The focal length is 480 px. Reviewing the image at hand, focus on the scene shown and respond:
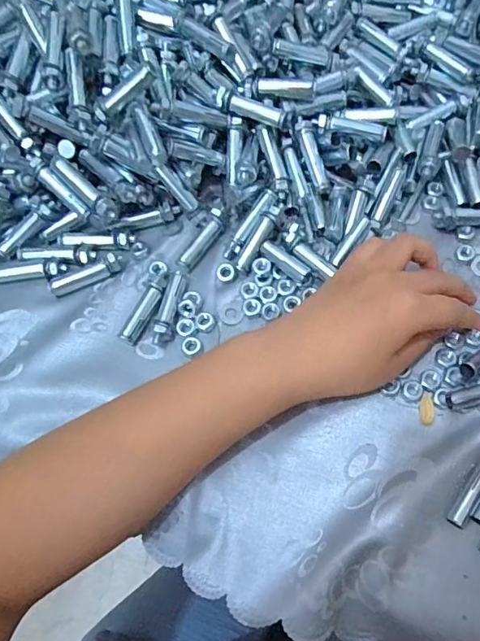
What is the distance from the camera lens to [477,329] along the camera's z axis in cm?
30.7

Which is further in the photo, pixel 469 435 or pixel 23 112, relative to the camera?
pixel 23 112

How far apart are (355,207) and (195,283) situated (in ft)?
0.416

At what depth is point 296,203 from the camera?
0.362 metres

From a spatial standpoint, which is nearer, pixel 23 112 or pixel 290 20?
pixel 23 112

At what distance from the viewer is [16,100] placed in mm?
353

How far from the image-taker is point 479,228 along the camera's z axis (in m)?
0.348

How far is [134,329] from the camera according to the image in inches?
13.02

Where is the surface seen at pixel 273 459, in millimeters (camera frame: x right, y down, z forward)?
(21, 86, 288)

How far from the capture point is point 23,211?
37.4 cm

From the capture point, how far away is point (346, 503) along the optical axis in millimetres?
269

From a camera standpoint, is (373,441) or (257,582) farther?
(373,441)

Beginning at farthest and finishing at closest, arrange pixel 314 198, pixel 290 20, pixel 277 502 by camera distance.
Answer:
pixel 290 20, pixel 314 198, pixel 277 502

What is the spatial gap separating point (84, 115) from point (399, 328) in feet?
0.844

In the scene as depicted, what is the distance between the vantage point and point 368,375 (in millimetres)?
270

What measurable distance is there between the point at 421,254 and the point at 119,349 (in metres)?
0.206

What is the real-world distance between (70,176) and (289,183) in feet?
0.497

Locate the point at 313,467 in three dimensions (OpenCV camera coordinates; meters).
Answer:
(0.045, 0.091, 0.284)

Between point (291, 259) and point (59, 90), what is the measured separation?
194 millimetres

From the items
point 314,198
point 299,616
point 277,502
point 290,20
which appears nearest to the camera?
point 299,616

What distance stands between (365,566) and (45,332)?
257mm

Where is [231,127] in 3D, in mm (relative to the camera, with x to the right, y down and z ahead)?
(-4, -138, 364)

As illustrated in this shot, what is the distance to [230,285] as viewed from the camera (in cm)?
34.6
